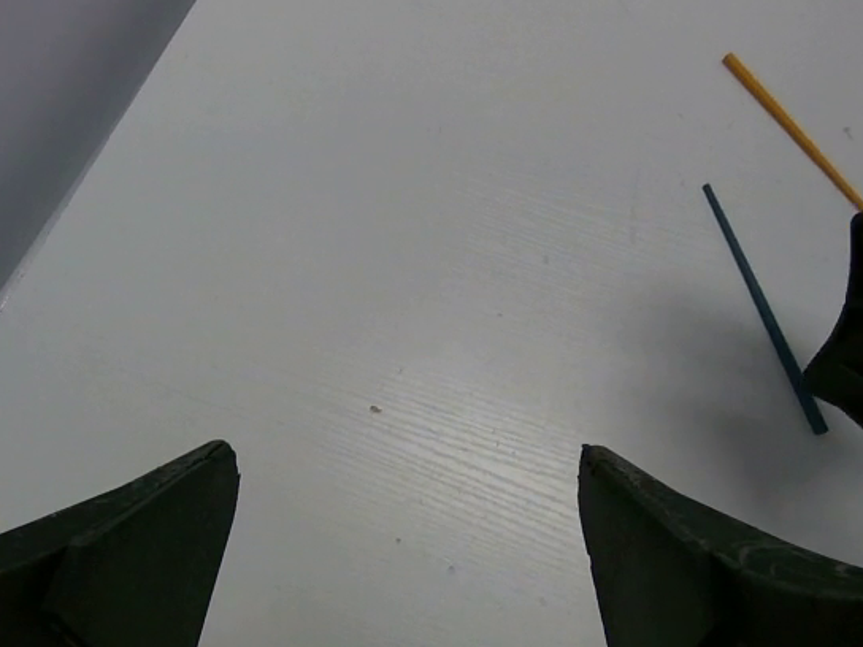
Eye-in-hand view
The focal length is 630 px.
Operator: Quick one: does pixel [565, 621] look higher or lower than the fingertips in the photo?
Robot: lower
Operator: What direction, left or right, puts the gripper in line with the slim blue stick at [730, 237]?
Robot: right
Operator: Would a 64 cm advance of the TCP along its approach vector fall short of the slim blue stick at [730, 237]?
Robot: no
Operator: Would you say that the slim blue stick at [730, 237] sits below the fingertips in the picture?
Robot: no
